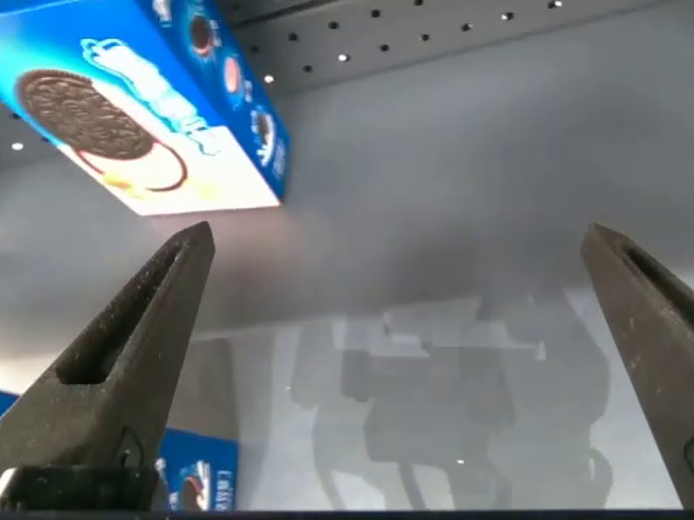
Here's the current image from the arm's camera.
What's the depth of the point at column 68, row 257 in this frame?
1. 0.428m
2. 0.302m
2. 0.302m
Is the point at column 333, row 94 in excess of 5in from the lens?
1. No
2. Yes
2. Yes
